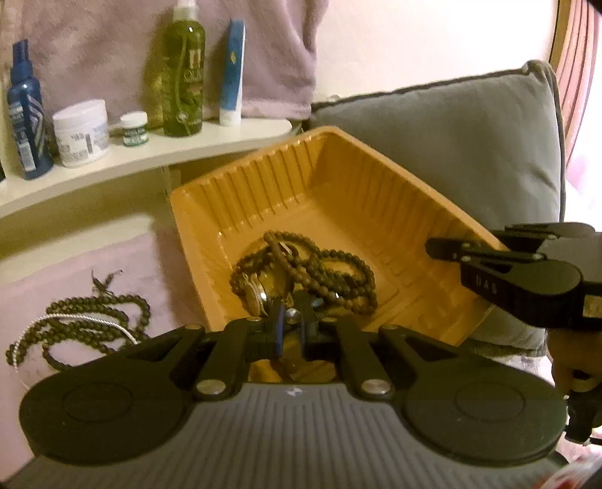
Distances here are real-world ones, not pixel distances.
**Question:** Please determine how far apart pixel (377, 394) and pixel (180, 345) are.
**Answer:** Approx. 2.3 inches

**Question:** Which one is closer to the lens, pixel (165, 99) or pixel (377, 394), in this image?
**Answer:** Pixel (377, 394)

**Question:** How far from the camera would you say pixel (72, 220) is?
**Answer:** Approx. 11.7 inches

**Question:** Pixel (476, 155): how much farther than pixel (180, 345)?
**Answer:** Approx. 7.2 inches

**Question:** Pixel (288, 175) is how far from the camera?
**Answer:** Approx. 12.9 inches

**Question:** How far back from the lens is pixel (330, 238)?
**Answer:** Approx. 11.6 inches

